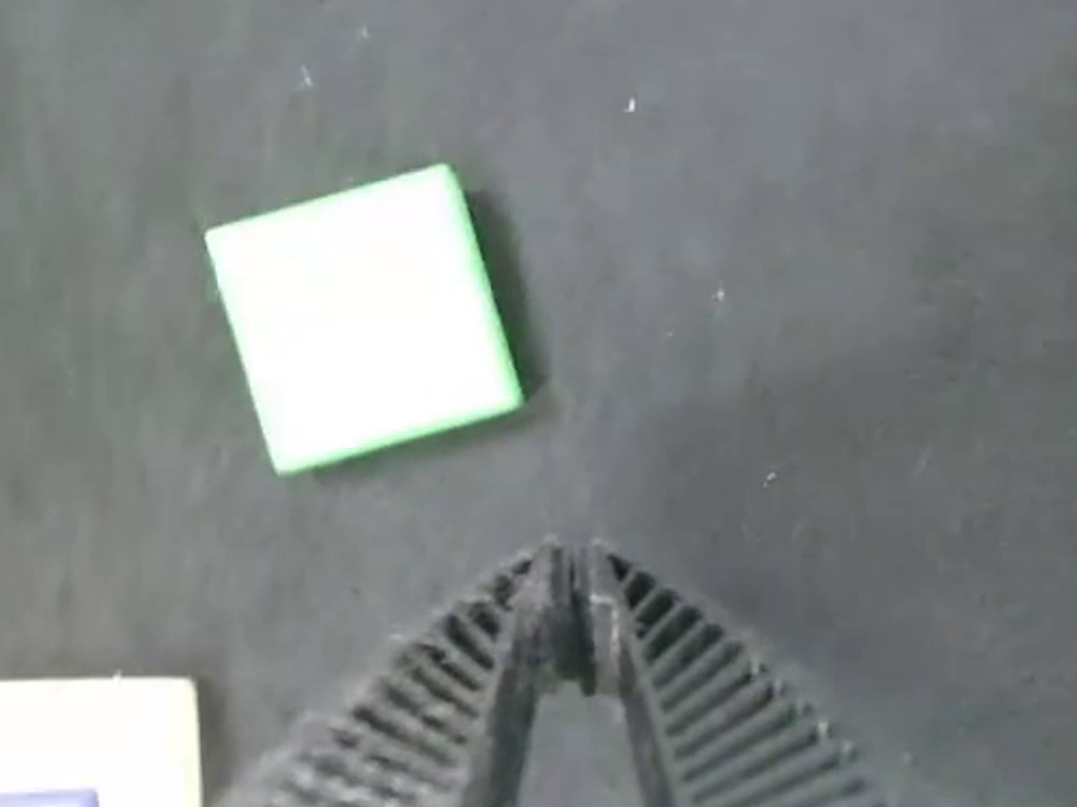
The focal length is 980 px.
Prompt: What width must the gripper clear to close on the green square in meters? Roughly is fine.
Response: 0.04

Prompt: please estimate depth for the green square
[meters] Roughly is fine.
Response: 0.14

Prompt: How much distance separates the camera from the tray in meters? Roughly is fine.
Response: 0.15

